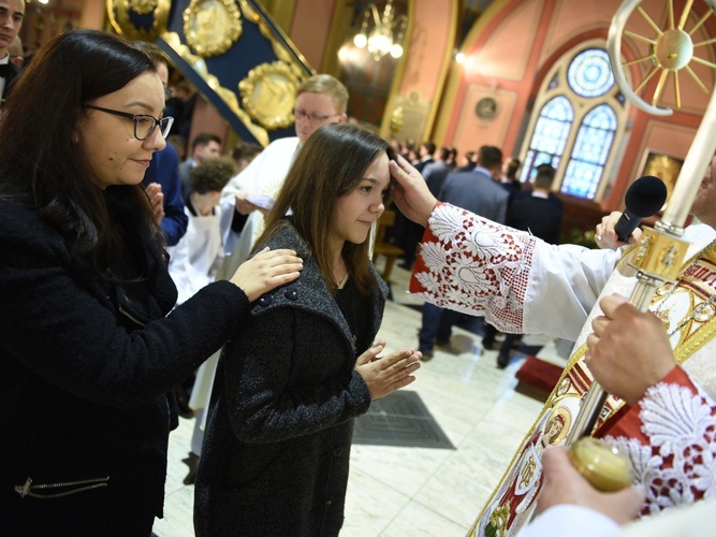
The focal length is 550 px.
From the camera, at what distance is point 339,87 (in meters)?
2.91

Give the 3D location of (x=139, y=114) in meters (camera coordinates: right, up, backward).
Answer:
(-0.52, 0.37, -1.34)

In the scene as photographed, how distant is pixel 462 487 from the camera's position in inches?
134

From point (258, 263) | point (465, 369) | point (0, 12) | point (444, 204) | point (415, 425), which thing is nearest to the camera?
point (258, 263)

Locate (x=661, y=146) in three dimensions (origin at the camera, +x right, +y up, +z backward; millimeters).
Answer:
(6562, 2631, -11803)

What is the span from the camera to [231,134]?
28.1ft

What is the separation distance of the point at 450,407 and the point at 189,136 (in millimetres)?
6344

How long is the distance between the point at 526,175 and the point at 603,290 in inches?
524

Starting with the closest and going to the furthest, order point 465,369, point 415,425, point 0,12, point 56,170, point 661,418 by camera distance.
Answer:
1. point 661,418
2. point 56,170
3. point 0,12
4. point 415,425
5. point 465,369

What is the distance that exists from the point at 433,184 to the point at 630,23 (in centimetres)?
658

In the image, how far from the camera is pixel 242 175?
3.13 meters

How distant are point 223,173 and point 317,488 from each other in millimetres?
2333

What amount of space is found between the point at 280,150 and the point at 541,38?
11.9 meters

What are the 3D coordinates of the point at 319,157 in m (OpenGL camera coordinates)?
(-0.12, 0.34, -1.70)

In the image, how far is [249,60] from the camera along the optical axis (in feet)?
13.7

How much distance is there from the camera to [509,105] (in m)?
13.2

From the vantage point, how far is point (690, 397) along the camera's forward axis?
956 millimetres

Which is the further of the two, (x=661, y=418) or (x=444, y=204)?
(x=444, y=204)

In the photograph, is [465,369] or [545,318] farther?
[465,369]

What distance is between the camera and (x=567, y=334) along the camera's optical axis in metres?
1.76

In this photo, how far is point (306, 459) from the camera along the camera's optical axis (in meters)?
1.64

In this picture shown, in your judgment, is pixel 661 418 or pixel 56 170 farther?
pixel 56 170

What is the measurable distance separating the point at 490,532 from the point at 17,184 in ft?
4.60
